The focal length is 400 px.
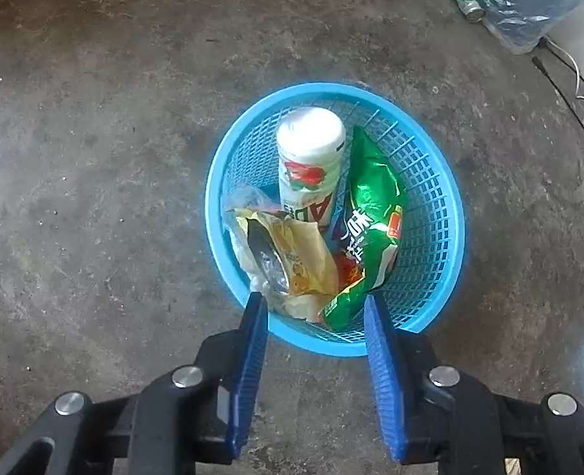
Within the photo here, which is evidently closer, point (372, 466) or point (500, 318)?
point (372, 466)

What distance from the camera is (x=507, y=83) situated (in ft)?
2.558

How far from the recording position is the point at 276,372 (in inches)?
20.22

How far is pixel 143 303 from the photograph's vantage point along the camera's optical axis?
0.483 metres

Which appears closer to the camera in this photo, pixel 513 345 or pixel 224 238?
pixel 224 238

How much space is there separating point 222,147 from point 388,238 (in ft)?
0.554

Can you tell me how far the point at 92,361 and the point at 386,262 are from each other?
0.382 m

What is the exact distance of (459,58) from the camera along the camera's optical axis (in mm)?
743

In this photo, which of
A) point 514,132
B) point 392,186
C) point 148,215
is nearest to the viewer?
point 392,186

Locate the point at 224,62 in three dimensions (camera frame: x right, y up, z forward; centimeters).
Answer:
(-11.1, 27.6, 58.0)

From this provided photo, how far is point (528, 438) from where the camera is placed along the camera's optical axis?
6.3 centimetres

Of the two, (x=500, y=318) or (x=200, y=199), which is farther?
(x=500, y=318)

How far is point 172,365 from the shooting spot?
47.7 centimetres

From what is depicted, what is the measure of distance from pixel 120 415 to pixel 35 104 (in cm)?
58.3

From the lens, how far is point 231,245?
31.7 cm

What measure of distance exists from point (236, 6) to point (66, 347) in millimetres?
604

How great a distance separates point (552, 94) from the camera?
0.839 metres

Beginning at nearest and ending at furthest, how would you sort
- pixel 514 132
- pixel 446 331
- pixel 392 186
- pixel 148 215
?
pixel 392 186 → pixel 148 215 → pixel 446 331 → pixel 514 132

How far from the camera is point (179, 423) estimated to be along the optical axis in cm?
7.0

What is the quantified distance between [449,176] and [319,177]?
13.7cm

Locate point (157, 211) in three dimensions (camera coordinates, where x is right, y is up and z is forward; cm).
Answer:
(-18.0, 3.3, 51.0)

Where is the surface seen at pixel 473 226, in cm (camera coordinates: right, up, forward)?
(32.2, 1.5, 65.5)

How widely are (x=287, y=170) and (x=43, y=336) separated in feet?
1.257
